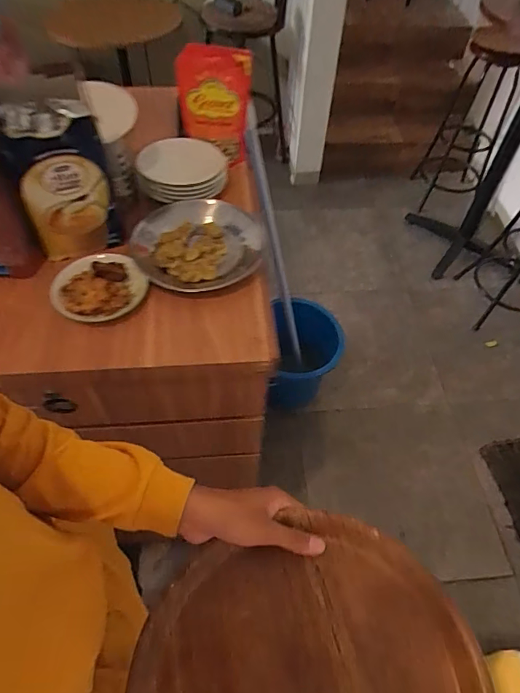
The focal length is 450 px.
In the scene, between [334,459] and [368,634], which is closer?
[368,634]

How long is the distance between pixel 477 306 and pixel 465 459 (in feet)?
2.493

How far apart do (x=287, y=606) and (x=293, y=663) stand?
4.5 cm

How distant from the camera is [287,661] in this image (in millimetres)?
401

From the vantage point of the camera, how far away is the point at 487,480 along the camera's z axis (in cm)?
153.5

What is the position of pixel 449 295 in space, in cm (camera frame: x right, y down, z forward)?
(86.2, -23.0, 205.6)

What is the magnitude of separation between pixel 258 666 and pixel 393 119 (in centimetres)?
263.5

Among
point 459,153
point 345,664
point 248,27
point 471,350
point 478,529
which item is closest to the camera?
point 345,664

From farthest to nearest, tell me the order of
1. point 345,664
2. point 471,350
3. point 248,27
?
point 248,27 > point 471,350 > point 345,664

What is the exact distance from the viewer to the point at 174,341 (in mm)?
651

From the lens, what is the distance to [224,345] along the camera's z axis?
64.4cm

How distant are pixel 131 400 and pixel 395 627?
455mm

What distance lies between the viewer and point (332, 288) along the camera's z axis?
6.801 feet

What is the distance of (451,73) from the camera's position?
7.452 ft

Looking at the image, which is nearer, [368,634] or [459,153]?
[368,634]

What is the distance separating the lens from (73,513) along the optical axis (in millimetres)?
427

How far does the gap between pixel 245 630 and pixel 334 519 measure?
129mm

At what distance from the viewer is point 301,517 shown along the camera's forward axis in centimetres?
44.6

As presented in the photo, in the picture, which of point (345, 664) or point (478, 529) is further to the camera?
point (478, 529)

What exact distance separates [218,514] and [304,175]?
7.858 ft

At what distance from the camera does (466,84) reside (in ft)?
6.691

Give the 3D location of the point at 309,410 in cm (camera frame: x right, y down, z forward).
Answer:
(18.8, 24.0, 170.6)

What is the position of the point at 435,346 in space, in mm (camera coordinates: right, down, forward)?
(743, -2, 1911)
